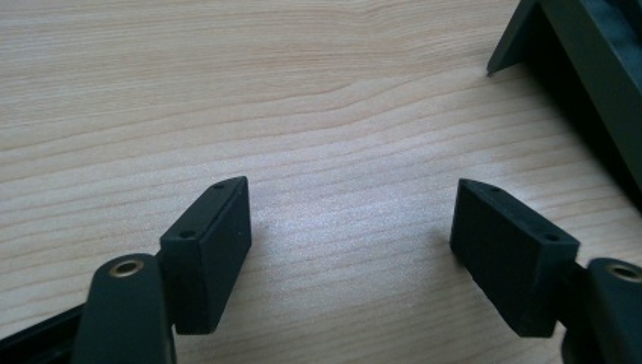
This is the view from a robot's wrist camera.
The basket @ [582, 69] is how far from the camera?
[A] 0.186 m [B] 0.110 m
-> B
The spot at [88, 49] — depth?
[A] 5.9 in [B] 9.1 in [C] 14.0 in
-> A
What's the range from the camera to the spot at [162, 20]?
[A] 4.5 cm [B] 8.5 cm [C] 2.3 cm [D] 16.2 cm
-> D
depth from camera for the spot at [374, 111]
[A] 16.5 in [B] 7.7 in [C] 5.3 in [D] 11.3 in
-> C
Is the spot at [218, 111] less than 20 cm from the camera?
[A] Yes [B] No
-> A
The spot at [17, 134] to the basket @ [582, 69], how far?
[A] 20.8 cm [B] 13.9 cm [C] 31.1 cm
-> A
